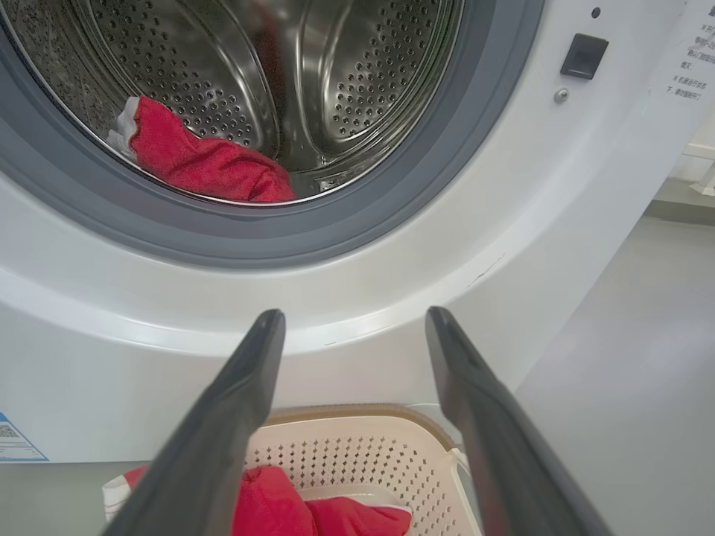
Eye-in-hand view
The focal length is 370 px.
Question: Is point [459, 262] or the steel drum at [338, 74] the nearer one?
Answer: Point [459, 262]

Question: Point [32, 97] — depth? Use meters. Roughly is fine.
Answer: 0.21 meters

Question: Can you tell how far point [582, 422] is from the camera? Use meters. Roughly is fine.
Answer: 0.55 meters

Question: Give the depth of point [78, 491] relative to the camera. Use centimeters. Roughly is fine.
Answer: 39 centimeters

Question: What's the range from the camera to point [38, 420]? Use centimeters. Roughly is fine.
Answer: 33 centimeters

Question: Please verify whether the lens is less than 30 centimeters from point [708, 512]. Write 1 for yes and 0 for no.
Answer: 0

